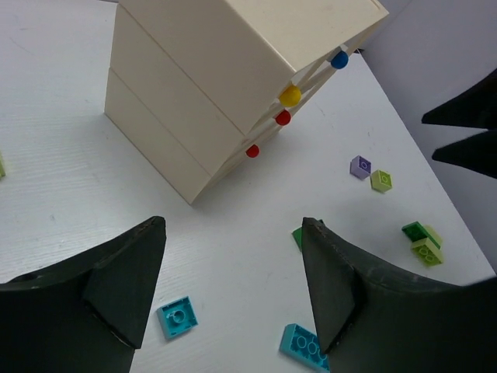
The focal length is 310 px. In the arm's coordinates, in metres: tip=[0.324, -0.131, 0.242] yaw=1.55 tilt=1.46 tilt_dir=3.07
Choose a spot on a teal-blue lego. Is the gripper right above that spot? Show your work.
Teal-blue lego: at (176, 315)
Going straight down, the gripper lands at: (142, 306)
Error right in the picture ≈ 0.035 m
Error up in the picture ≈ -0.007 m
Picture right, in the arm's axes = (cos(yaw), sin(yaw)) = (cos(1.55), sin(1.55)) = (0.021, 1.000)
Picture up, in the arm's axes = (-sin(yaw), cos(yaw)) = (-1.000, 0.021)
Move = error right · picture right + error up · picture up = 0.035 · (0.021, 1.000) + (-0.007) · (-1.000, 0.021) = (0.008, 0.035) m
New position = tip + move = (0.324, -0.131) + (0.008, 0.035) = (0.332, -0.096) m
Length of the move = √(0.008² + 0.035²) = 0.036 m
Lined up (within 0.02 m)? 0.036 ≥ 0.02, so no
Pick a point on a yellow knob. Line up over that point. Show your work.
Yellow knob: at (290, 97)
Going straight down, the gripper lands at: (142, 306)
Error right in the picture ≈ 0.057 m
Error up in the picture ≈ 0.135 m
Picture right, in the arm's axes = (cos(yaw), sin(yaw)) = (cos(1.55), sin(1.55)) = (0.021, 1.000)
Picture up, in the arm's axes = (-sin(yaw), cos(yaw)) = (-1.000, 0.021)
Move = error right · picture right + error up · picture up = 0.057 · (0.021, 1.000) + 0.135 · (-1.000, 0.021) = (-0.134, 0.060) m
New position = tip + move = (0.324, -0.131) + (-0.134, 0.060) = (0.190, -0.071) m
Length of the move = √((-0.134)² + 0.060²) = 0.147 m
Already lined up (within 0.02 m)? 0.147 ≥ 0.02, so no
